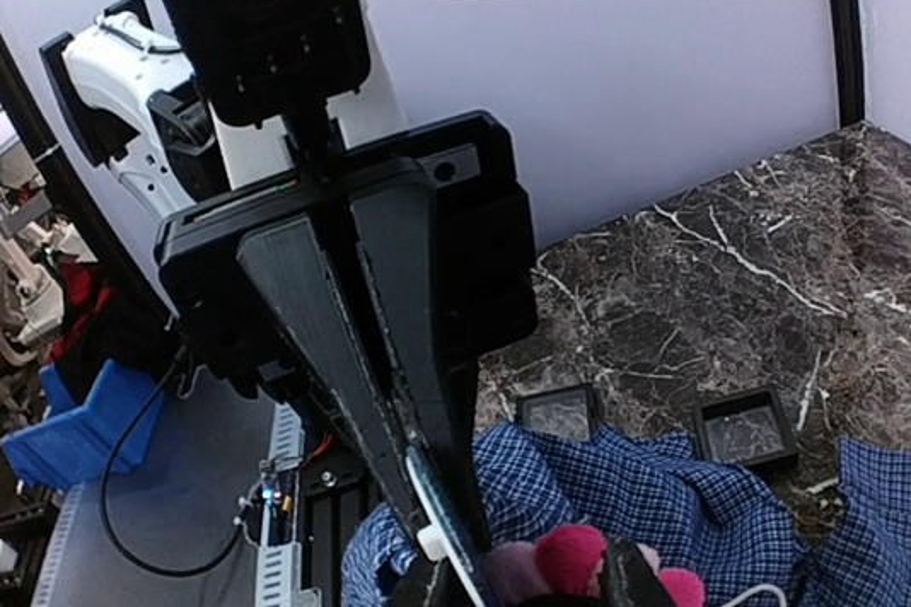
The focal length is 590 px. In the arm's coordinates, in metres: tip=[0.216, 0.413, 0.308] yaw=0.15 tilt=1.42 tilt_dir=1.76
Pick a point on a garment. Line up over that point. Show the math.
Garment: pixel (858, 590)
Where the gripper would land: (540, 577)
Gap right in the picture ≈ 0.132 m
Gap up in the picture ≈ 0.069 m, ignoring height (the point only appears below the landing spot because of the viewpoint)
Picture right, in the arm's axes = (cos(yaw), sin(yaw)) = (cos(0.15), sin(0.15)) = (0.989, 0.149)
Picture up, in the arm's axes = (-sin(yaw), cos(yaw)) = (-0.149, 0.989)
Move = gap right × picture right + gap up × picture up = 0.132 × (0.989, 0.149) + 0.069 × (-0.149, 0.989) = (0.120, 0.088) m
New position = tip + move = (0.216, 0.413) + (0.120, 0.088) = (0.336, 0.501) m
Distance to move = √(0.120² + 0.088²) = 0.149 m
Already lined up (within 0.02 m)? 0.149 ≥ 0.02, so no
